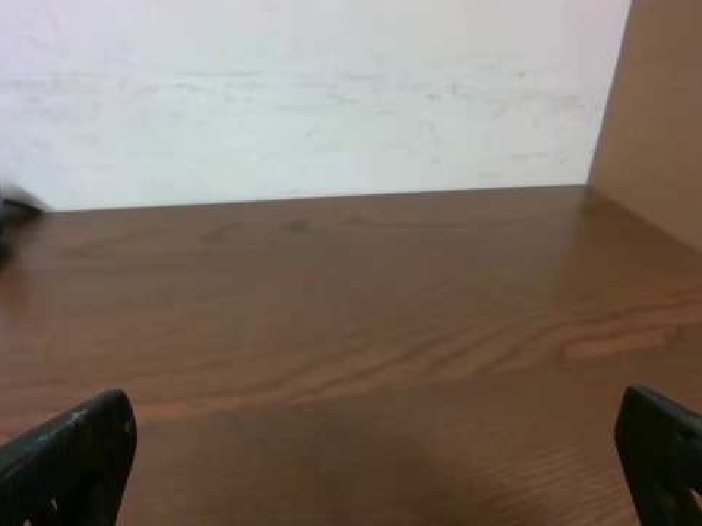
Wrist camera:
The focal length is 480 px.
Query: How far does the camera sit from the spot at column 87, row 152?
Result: ~51.7 cm
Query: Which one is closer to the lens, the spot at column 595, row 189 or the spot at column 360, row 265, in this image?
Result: the spot at column 360, row 265
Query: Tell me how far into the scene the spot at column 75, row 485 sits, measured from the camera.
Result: ~7.6 cm
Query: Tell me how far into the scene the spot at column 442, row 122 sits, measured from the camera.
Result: ~57.3 cm
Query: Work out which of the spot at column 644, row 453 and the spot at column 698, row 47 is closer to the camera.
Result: the spot at column 644, row 453
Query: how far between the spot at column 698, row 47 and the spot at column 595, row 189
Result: ~20.4 cm
